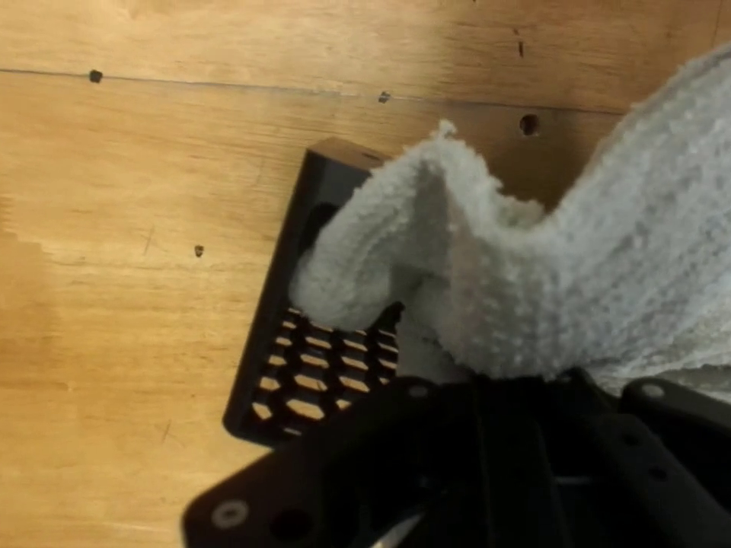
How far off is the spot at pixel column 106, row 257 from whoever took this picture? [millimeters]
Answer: It's about 275mm away.
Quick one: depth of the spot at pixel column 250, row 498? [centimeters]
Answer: I'd estimate 9.0cm.
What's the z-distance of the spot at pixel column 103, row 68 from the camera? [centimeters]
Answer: Roughly 25.3cm.
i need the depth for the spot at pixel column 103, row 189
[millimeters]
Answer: Looks like 267mm.
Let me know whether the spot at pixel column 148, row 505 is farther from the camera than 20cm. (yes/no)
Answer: yes
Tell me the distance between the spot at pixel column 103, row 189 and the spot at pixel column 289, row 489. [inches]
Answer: I get 8.7in.
